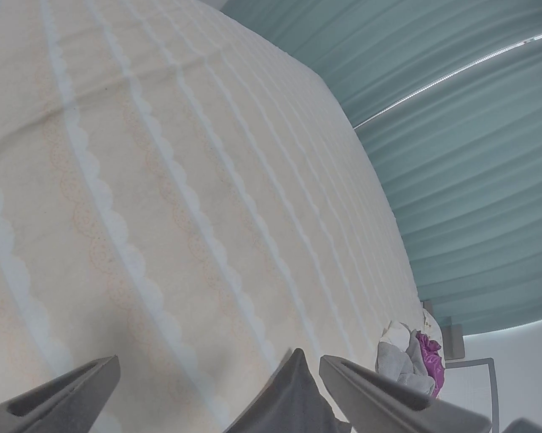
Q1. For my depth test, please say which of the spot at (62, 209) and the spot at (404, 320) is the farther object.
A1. the spot at (404, 320)

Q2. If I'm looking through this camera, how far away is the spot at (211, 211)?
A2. approx. 21.2 cm

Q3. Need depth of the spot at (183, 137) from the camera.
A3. approx. 22.2 cm

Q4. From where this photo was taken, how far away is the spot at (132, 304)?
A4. approx. 12.1 cm

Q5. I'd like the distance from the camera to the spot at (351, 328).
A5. approx. 35.1 cm

